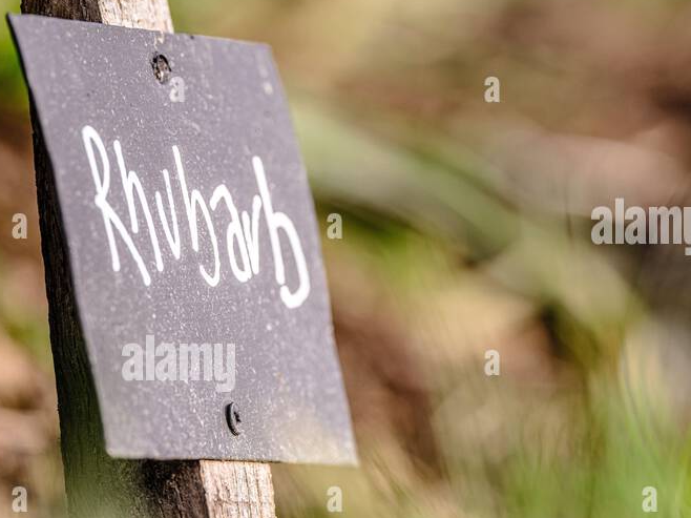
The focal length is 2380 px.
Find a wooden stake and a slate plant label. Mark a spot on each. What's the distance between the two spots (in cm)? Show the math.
Wooden stake: pixel (165, 495), depth ≈ 55.0 cm
Slate plant label: pixel (189, 243), depth ≈ 55.1 cm
Gap in the image plane ≈ 5.9 cm
Depth gap = 55.1 − 55.0 = 0.1 cm
Total distance = √(gap in the image plane² + depth gap²) = √(5.9² + 0.1²) = 5.9 cm
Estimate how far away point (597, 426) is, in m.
0.554
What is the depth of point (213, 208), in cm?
56.2
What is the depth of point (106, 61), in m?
0.544
